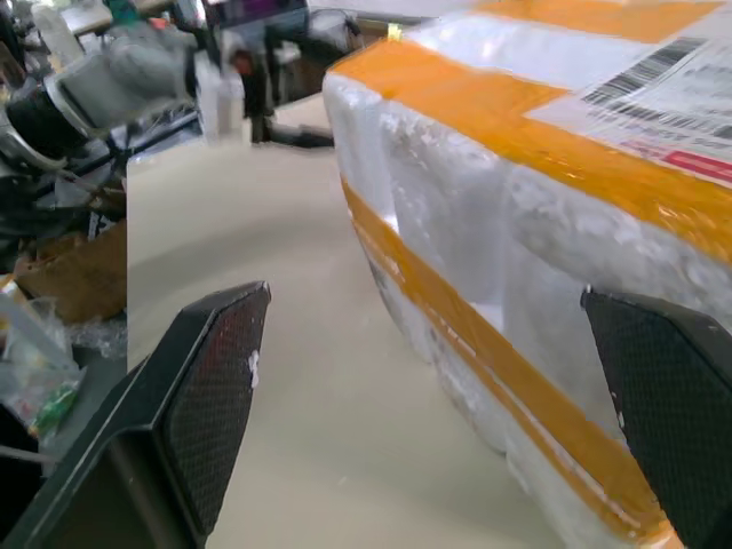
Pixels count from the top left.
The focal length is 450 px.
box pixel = (516, 206)
